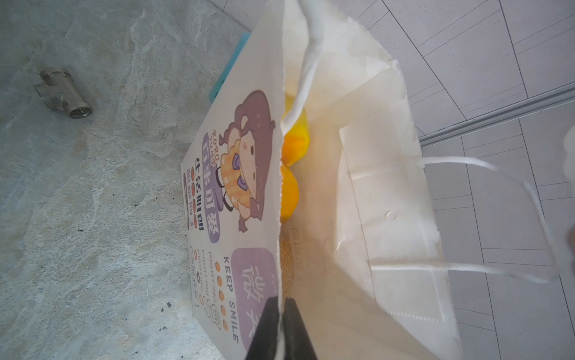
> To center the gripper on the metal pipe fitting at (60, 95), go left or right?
left
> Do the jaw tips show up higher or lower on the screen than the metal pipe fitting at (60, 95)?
lower
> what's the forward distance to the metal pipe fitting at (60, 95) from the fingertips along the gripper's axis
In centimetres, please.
about 19.2 centimetres
